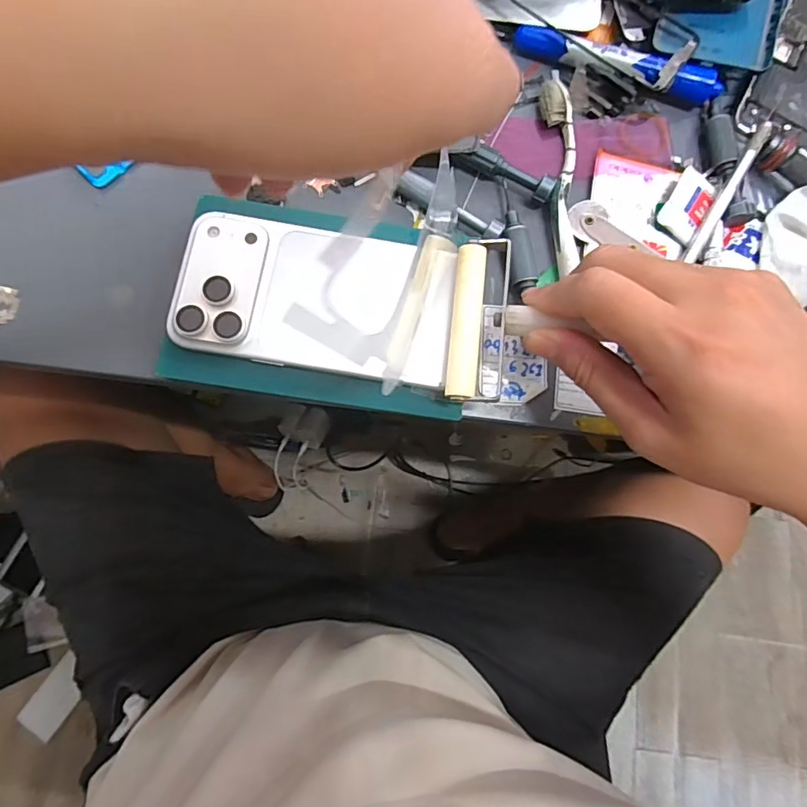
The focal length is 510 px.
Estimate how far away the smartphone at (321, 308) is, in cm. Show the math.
Edge pixels: (177, 276), (449, 321)
Actual span across the view ≈ 14.9 cm
Span in pixels = √((449 - 177)² + (321 - 276)²) = 276 px
Distance = focal length · actual span / span in pixels = 510 · 14.9 / 276 = 27.5 cm
